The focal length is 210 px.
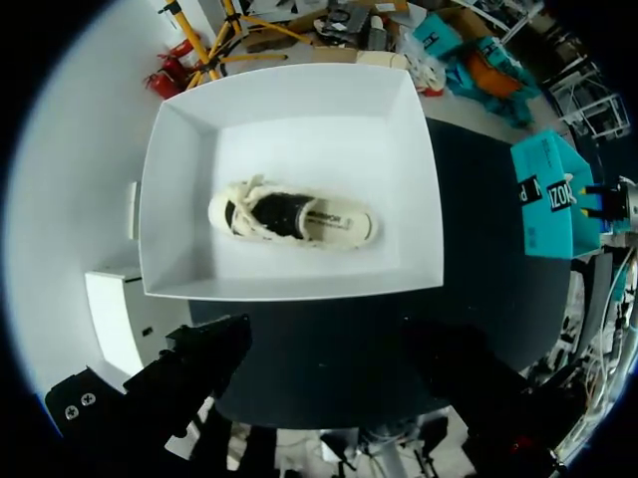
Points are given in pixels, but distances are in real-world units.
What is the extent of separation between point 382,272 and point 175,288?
1.089 ft

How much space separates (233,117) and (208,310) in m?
0.36

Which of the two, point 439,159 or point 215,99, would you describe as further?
point 439,159

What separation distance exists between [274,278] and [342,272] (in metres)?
0.11

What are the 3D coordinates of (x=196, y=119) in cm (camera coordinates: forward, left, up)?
(28.0, 23.3, 22.8)

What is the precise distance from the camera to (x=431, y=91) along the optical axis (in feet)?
3.41

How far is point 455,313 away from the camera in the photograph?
350mm

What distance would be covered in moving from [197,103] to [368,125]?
0.30 meters

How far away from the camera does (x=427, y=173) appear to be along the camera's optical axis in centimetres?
22.3

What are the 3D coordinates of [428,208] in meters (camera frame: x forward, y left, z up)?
(0.232, -0.125, 0.044)

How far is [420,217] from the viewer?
0.843 ft

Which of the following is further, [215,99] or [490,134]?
[490,134]

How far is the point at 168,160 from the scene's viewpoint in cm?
24.9

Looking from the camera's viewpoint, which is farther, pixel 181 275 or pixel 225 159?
pixel 225 159

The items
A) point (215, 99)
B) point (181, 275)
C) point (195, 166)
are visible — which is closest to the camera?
point (215, 99)

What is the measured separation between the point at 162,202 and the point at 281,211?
7.59 inches

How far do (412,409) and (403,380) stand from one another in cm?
11.5

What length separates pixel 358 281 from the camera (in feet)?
0.93

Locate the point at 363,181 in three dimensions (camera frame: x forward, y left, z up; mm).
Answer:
(342, -65, 106)

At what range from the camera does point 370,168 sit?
0.34 metres

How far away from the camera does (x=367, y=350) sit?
0.35 metres

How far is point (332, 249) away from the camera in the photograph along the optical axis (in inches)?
11.47

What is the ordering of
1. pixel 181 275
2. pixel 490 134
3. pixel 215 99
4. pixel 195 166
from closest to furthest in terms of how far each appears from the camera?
pixel 215 99
pixel 181 275
pixel 195 166
pixel 490 134
